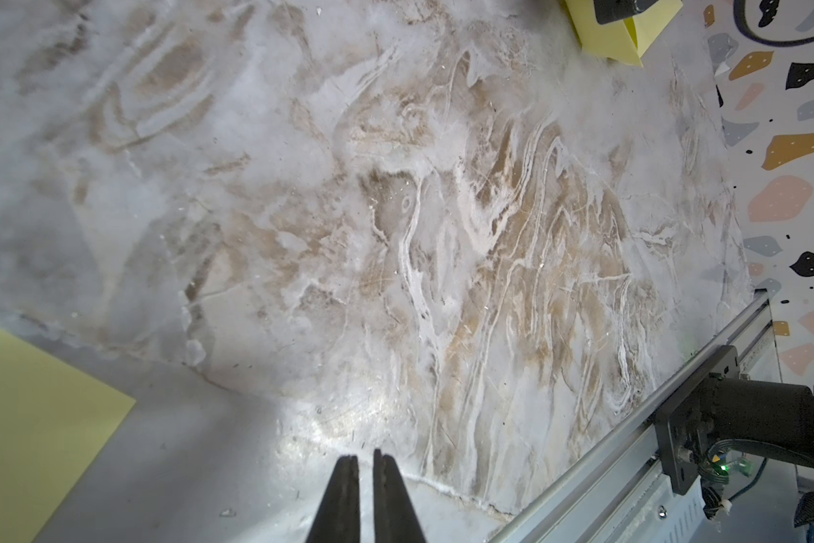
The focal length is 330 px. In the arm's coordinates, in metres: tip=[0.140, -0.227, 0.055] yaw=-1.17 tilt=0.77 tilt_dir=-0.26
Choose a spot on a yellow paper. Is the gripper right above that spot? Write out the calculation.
Yellow paper: pixel (14, 419)
Spot straight below the gripper: (312, 424)
Gap right in the picture: about -0.090 m
Gap up in the picture: about 0.014 m
Picture right, in the arm's axes = (cos(yaw), sin(yaw)) = (cos(-1.17), sin(-1.17)) = (0.390, -0.921)
Picture up, in the arm's axes = (-sin(yaw), cos(yaw)) = (0.921, 0.390)
Move = gap right * picture right + gap up * picture up = -0.090 * (0.390, -0.921) + 0.014 * (0.921, 0.390) = (-0.022, 0.088) m
Goal = tip + move = (0.140, -0.227) + (-0.022, 0.088) = (0.118, -0.139) m
Length of the move = sqrt((-0.022)^2 + 0.088^2) = 0.091 m
Lined up (within 0.02 m)? 0.091 >= 0.02, so no
